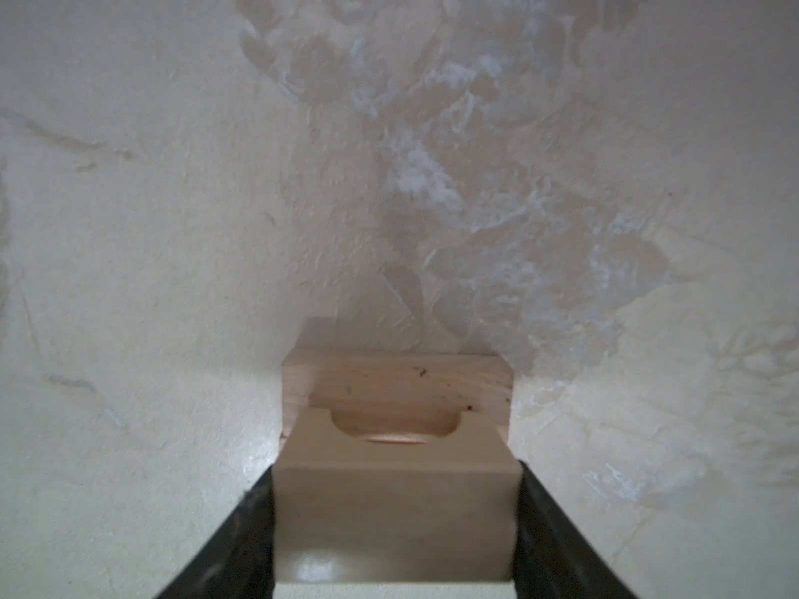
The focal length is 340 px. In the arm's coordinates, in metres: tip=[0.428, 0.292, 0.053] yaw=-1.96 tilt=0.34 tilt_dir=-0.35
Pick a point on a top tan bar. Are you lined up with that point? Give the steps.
Top tan bar: at (393, 493)
Where the gripper would land: (390, 488)
Error right in the image ≈ 0.001 m
Error up in the image ≈ 0.009 m
Image right, in the arm's axes = (cos(yaw), sin(yaw)) = (cos(-1.96), sin(-1.96)) = (-0.379, -0.925)
Image up, in the arm's axes = (-sin(yaw), cos(yaw)) = (0.925, -0.379)
Move = error right × image right + error up × image up = 0.001 × (-0.379, -0.925) + 0.009 × (0.925, -0.379) = (0.008, -0.004) m
New position = tip + move = (0.428, 0.292) + (0.008, -0.004) = (0.436, 0.288) m
Distance to move = √(0.008² + (-0.004)²) = 0.009 m
Lined up (within 0.02 m)? 0.009 < 0.02, so yes
